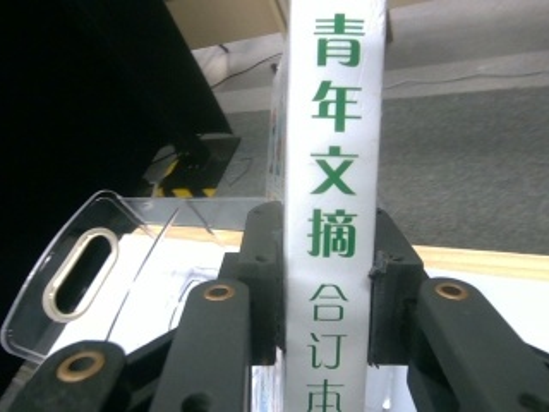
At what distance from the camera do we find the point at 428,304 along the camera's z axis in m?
0.067

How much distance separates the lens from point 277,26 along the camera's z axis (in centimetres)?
147.8

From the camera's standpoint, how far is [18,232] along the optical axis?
1.157 meters

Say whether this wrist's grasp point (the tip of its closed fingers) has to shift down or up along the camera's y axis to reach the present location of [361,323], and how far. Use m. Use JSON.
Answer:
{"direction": "down", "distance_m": 0.018}

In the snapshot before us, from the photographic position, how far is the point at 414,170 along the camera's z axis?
48.01 inches

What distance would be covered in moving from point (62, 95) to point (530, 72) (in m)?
1.599

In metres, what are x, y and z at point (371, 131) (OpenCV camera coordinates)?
(0.019, -0.015, 0.073)

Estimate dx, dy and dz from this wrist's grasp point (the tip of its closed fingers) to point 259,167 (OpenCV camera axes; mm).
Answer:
(-69, -162, 1397)

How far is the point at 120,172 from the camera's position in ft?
4.786

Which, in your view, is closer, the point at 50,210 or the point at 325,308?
the point at 325,308

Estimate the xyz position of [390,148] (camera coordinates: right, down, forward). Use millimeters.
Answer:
(413, -205, 1323)

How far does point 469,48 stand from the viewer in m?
1.502

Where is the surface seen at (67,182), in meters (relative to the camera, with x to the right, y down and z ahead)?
(-0.703, -0.079, 1.277)

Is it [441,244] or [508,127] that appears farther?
[508,127]

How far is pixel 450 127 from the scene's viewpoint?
1.275m

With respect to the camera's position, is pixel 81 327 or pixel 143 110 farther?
pixel 143 110

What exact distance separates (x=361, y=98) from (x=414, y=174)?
4.010ft

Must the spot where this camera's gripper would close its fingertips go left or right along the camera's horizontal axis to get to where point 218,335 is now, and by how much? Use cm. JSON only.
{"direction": "left", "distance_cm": 2.0}

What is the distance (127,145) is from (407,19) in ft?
4.721

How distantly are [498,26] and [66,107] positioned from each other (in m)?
1.691

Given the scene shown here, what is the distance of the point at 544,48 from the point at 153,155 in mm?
1564

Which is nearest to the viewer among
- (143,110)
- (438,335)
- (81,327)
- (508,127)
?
(438,335)

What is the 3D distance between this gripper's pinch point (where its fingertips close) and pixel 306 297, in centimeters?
3.6

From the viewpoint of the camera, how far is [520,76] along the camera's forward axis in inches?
51.16

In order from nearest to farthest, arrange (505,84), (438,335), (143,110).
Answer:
1. (438,335)
2. (505,84)
3. (143,110)

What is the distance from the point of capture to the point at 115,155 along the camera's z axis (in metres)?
1.427

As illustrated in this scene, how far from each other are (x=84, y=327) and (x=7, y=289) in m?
1.073
